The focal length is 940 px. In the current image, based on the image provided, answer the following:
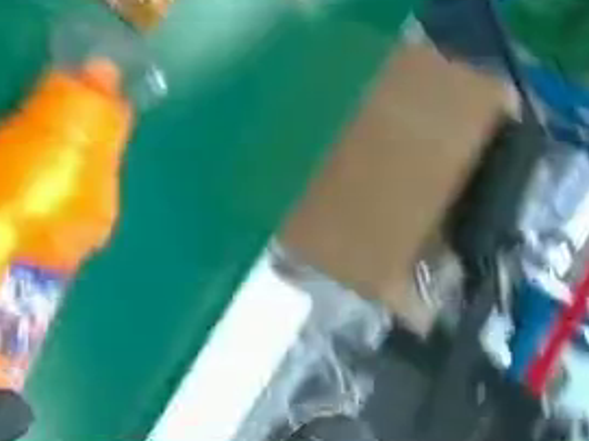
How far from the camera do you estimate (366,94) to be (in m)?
0.842

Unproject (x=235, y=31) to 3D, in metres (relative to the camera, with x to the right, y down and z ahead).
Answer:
(-0.041, -0.124, 0.622)

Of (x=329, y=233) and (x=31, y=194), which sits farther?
(x=329, y=233)

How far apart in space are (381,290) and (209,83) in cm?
25.8

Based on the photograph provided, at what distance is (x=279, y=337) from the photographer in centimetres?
83.4

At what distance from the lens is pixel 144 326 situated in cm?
70.6

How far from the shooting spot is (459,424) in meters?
0.968

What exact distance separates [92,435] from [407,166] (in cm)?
33.9

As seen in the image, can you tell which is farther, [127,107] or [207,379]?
[207,379]

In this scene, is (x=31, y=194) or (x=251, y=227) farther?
(x=251, y=227)

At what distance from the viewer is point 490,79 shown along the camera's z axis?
806mm

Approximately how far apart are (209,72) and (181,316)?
0.223m

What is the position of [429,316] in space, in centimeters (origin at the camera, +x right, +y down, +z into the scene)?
(12.3, 9.2, 92.3)

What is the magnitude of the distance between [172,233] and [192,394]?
19.4 cm

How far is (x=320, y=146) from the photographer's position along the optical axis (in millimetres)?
825

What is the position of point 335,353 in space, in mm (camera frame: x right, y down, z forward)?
(40, 143, 1025)

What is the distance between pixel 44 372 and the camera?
23.73 inches

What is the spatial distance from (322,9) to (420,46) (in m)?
0.156

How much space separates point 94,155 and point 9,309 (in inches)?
3.28

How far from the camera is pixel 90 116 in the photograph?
1.419 feet

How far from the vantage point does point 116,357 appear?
686 millimetres
